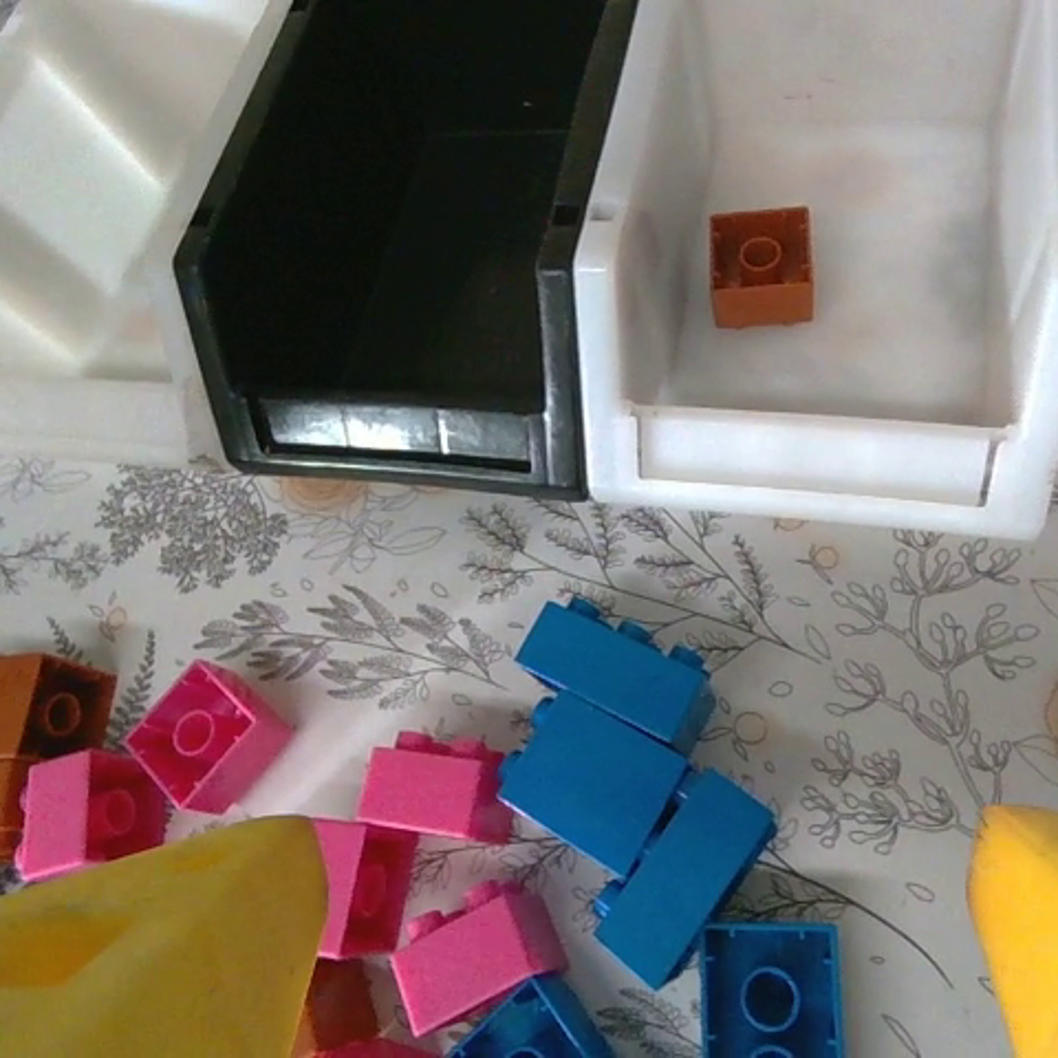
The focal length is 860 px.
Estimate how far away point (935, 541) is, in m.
0.251
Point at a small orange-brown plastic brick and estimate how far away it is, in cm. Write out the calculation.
Pixel: (759, 252)
Edges: (759, 212), (764, 324)
Size in pixels = √((764 - 759)² + (324 - 212)²) = 112 px
Actual size ≈ 3.6 cm
Distance = focal length · actual size / size in pixels = 860 · 3.6 / 112 = 27.6 cm
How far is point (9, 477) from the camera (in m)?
0.331
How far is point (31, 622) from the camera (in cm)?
30.1
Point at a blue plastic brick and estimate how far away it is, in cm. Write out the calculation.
Pixel: (770, 975)
Edges: (702, 990), (838, 990)
Size in pixels = 838 - 702 = 136 px
Actual size ≈ 3.1 cm
Distance = focal length · actual size / size in pixels = 860 · 3.1 / 136 = 19.6 cm
